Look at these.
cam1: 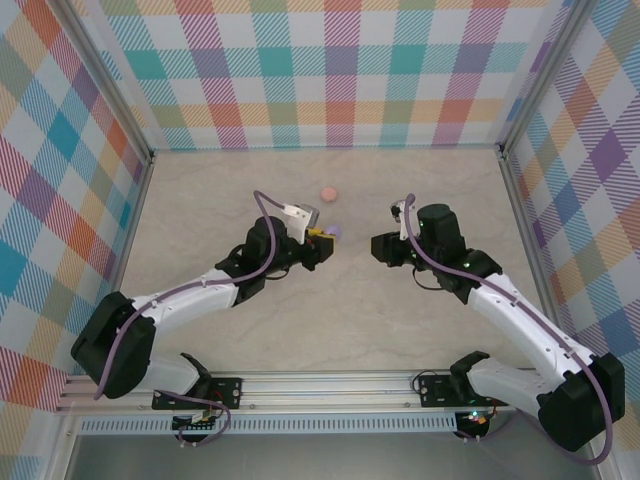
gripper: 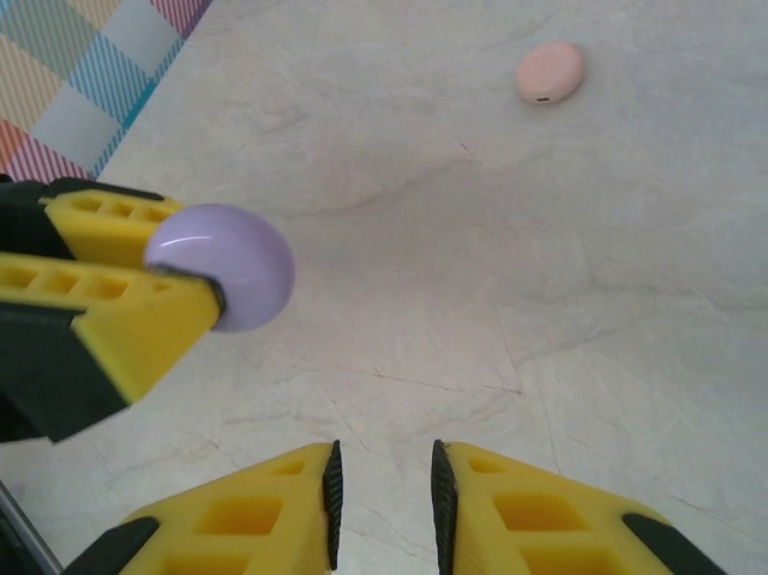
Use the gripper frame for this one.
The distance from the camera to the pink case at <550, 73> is 349mm.
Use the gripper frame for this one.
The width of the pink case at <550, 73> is 50mm.
